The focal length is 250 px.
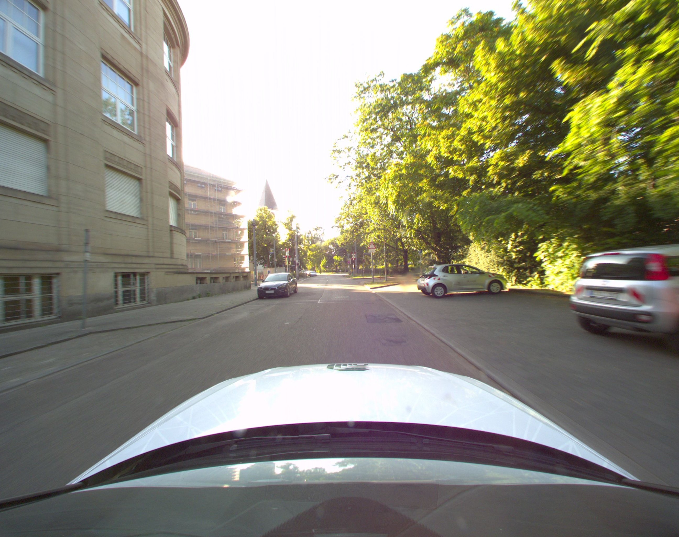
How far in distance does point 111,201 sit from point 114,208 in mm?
279

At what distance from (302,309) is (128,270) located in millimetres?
7316

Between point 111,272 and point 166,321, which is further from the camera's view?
point 111,272

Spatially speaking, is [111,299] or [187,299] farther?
[187,299]

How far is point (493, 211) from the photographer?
9024mm

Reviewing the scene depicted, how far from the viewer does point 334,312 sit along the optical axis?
8.98 meters

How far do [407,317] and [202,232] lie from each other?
35.1 m

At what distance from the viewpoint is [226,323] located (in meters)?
7.80

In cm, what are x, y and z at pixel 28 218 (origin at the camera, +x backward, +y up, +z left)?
(-747, 140, 928)

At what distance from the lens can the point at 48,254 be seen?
7.75 metres

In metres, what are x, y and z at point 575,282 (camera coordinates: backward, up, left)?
(-4.89, -0.29, -4.46)

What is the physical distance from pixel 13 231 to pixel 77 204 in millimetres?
1881

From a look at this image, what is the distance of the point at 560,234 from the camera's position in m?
8.59

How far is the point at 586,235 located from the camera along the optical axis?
9062mm

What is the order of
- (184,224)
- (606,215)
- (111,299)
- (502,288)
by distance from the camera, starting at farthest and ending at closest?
(184,224), (502,288), (111,299), (606,215)

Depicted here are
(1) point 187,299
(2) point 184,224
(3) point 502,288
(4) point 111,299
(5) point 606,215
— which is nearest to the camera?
(5) point 606,215

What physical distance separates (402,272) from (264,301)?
27039 mm

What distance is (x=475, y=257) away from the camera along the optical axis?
54.1 feet

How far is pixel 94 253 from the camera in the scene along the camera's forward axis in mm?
9130

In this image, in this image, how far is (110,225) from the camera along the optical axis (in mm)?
9941

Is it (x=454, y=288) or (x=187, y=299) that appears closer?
(x=454, y=288)

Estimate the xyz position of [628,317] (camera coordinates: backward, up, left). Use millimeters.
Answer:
(-3866, -753, -4320)

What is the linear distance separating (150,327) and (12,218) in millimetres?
4674
